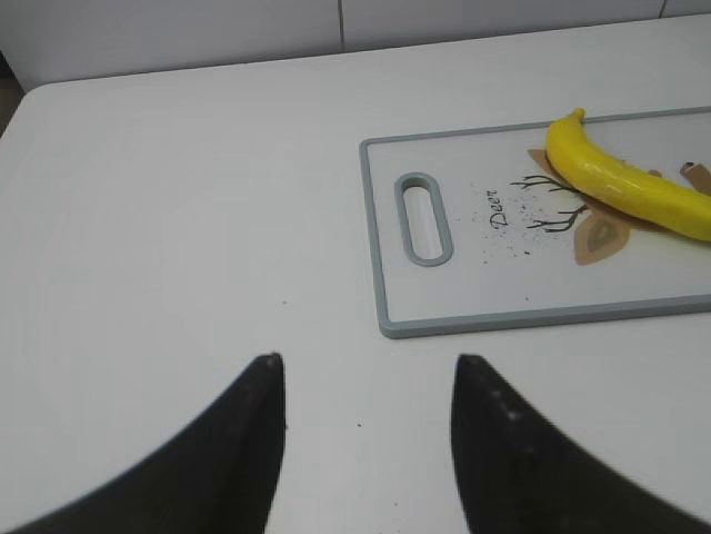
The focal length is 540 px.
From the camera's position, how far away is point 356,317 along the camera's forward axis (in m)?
0.420

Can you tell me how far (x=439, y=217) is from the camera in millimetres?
475

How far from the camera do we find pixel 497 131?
0.548m

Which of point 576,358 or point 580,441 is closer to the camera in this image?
point 580,441

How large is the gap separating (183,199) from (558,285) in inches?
13.56

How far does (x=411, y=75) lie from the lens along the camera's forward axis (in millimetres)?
638

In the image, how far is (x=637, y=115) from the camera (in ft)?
1.794

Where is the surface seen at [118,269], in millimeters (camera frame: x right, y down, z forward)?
(-205, 17, 468)

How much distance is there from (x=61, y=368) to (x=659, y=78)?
642mm

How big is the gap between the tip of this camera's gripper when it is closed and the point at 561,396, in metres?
0.290

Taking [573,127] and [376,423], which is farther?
[573,127]

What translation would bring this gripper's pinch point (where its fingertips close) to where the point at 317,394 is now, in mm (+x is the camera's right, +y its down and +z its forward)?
(-31, 68, 260)

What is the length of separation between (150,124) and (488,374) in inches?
23.05

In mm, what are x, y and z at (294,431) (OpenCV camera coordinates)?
(-42, 120, 364)

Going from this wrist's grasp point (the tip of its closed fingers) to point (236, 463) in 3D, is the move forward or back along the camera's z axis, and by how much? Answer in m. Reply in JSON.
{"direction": "back", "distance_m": 0.039}

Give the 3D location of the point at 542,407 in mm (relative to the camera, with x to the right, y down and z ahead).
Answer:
(122, 104, 364)

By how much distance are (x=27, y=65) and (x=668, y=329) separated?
730 mm

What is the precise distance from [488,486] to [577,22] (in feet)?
2.364

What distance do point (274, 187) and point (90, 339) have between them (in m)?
0.207

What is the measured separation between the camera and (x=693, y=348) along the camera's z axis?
1.269 ft

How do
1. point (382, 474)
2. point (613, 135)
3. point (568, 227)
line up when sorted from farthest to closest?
point (613, 135) > point (568, 227) > point (382, 474)

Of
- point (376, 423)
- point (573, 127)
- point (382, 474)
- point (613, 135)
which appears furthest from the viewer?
point (613, 135)

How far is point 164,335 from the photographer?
0.421 metres

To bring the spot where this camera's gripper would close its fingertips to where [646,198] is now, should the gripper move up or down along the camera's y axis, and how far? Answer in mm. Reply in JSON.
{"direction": "up", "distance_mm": 73}

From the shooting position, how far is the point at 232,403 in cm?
9.4

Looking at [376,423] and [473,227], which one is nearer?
[376,423]

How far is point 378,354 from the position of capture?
39.8 cm
